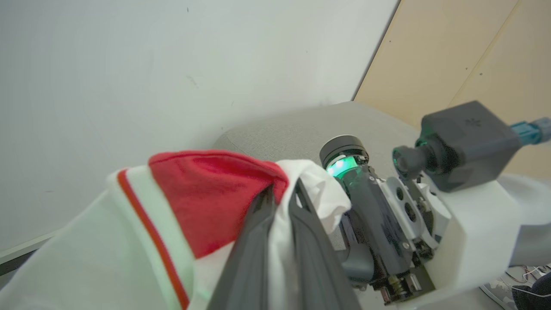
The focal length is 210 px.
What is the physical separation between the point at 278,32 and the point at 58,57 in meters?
0.62

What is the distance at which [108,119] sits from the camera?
0.48 m

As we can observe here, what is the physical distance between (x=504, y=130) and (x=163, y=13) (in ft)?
1.95

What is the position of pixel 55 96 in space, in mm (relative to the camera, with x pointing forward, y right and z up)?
(383, -424, 128)

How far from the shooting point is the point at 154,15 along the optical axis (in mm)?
440

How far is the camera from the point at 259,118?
911mm

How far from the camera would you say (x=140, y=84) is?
0.49 metres

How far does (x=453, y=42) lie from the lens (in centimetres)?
83.3

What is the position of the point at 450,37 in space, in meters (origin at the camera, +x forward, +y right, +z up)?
(0.838, 0.724, 0.523)

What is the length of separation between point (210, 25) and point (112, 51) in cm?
24.6

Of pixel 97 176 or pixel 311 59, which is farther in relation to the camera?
pixel 311 59

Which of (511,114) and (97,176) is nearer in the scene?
(97,176)

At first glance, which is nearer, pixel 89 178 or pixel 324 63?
pixel 89 178

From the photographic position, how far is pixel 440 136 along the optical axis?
0.307ft

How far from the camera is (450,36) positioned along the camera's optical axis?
0.84 metres

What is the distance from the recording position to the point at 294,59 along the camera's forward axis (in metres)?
0.88

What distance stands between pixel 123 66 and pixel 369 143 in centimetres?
74.5

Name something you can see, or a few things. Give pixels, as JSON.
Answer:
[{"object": "tan wooden panel", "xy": [473, 56]}]
